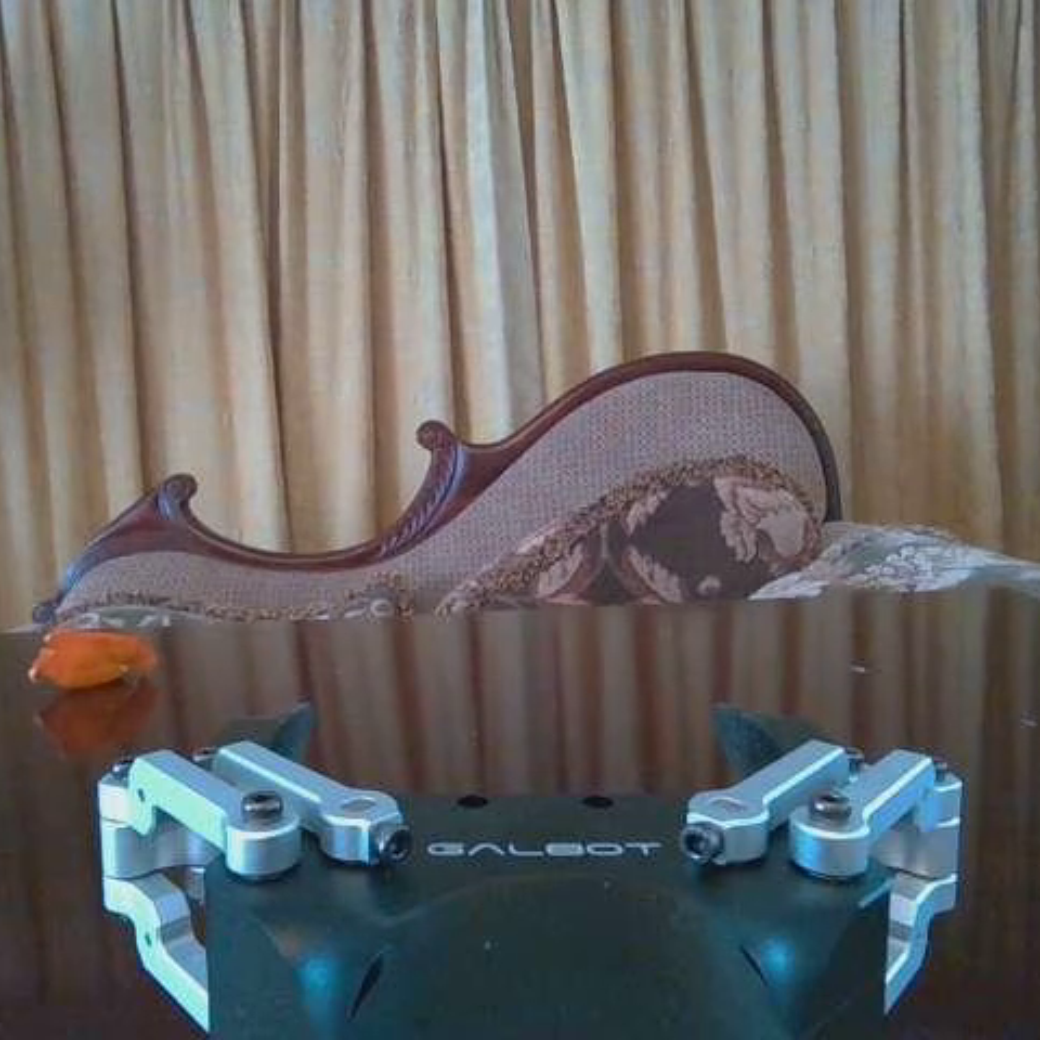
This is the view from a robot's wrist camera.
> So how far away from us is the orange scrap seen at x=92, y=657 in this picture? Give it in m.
0.454 meters.
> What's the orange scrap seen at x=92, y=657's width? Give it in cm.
Probably around 3.2 centimeters.
